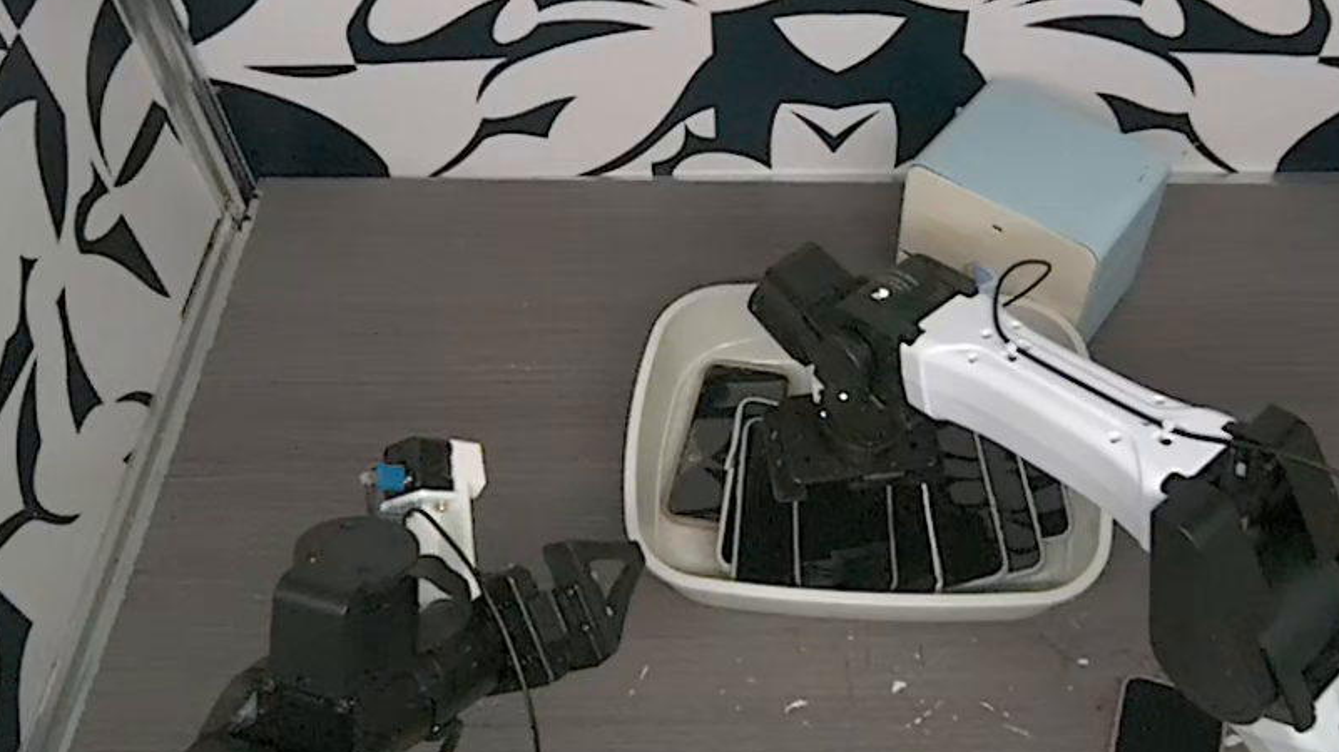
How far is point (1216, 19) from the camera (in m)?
1.13
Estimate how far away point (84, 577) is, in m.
1.03
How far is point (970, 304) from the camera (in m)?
0.71
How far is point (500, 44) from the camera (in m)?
1.14
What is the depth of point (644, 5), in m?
1.12
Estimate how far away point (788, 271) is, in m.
0.79
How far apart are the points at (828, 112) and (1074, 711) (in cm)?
58.7
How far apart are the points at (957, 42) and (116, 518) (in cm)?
83.3
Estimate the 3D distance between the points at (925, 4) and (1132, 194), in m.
0.27
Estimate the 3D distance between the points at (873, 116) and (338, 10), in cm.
49.3
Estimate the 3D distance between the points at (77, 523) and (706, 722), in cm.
53.6
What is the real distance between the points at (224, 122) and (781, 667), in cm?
73.9
